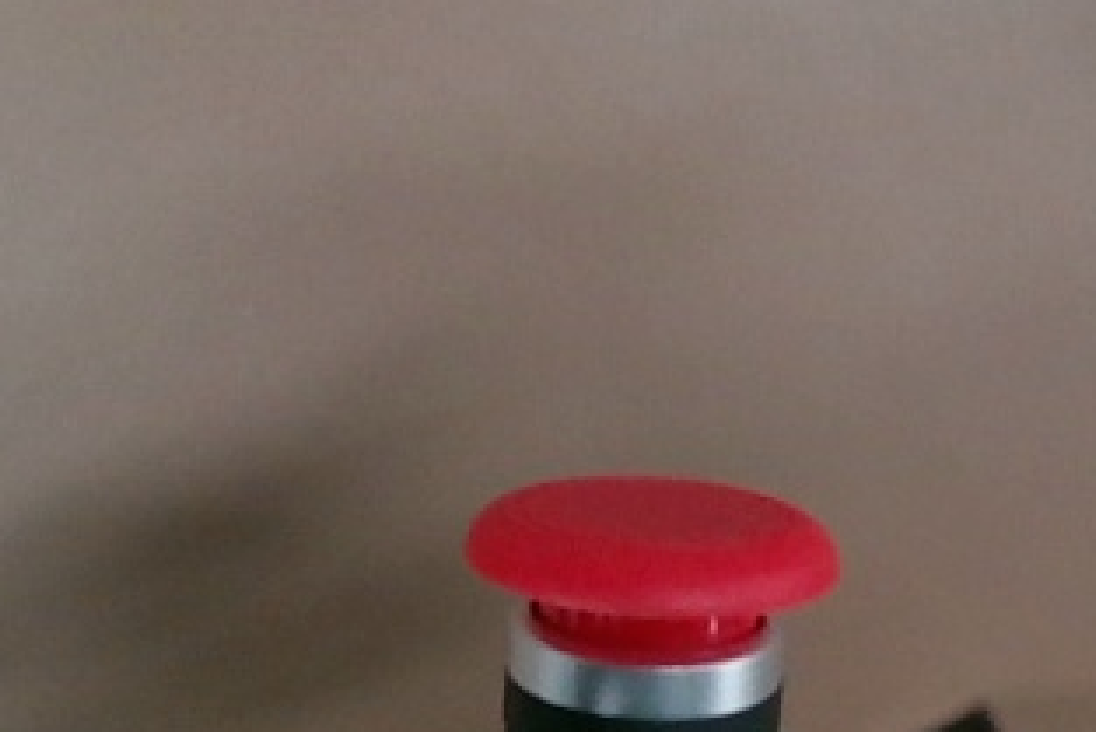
<question>How big is the red cap @ (653,572) along its longest side, in cm?</question>
<answer>3.6</answer>
<question>Can you tell how far the red cap @ (653,572) is from the camera, in cm?</question>
<answer>13.2</answer>
